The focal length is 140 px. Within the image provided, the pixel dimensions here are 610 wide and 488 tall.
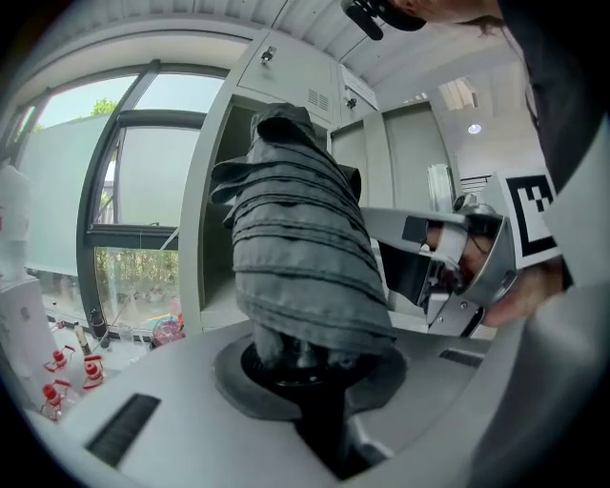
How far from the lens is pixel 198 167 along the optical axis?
0.183 m

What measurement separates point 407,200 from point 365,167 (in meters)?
0.112

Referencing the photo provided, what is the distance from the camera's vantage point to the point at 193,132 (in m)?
0.720

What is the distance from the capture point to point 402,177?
218mm

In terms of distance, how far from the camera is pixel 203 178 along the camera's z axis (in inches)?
7.44

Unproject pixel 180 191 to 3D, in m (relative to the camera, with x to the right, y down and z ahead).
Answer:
(-0.837, -0.353, 0.749)

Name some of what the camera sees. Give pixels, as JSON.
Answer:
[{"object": "umbrella", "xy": [300, 258]}]

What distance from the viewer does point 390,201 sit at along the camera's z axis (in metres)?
0.224

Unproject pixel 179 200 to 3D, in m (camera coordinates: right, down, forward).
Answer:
(-0.838, -0.287, 0.751)

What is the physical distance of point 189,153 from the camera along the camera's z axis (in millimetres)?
738

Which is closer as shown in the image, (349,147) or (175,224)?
(349,147)

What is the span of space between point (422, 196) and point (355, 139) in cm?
20.3

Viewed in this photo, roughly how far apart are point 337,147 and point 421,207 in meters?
0.246

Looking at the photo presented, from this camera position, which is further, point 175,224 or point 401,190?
point 175,224

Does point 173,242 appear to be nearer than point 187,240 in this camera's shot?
No

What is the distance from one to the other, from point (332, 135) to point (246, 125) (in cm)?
22.8

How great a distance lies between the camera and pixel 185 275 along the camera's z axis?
17.7cm

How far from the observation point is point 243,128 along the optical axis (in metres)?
0.308
